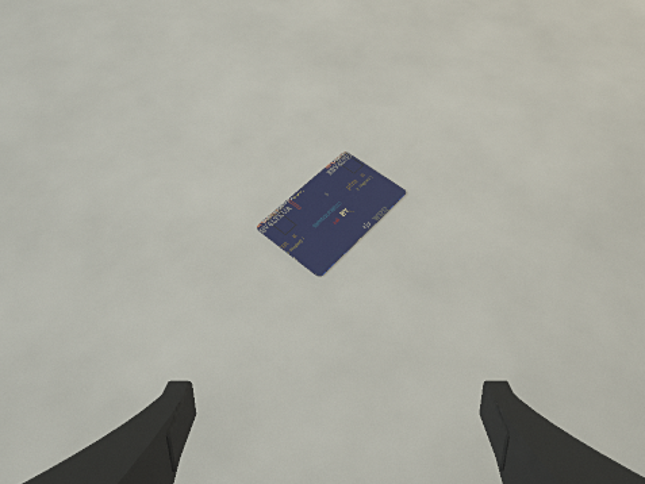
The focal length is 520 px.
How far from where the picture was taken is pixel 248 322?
287mm

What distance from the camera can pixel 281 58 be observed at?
16.16 inches

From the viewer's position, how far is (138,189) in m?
0.339

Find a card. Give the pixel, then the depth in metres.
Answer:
[331, 212], 0.328 metres

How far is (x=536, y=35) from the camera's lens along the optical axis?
1.399 ft

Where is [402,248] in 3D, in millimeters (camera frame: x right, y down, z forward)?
(49, 4, 314)

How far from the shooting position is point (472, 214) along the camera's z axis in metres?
0.328

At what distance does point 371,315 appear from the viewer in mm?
289

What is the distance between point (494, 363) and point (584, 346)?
0.052 metres

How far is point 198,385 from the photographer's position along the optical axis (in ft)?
0.878

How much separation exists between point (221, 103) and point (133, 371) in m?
0.203

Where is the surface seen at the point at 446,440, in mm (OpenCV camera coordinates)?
(62, 99, 251)

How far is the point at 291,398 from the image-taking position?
26.4 centimetres
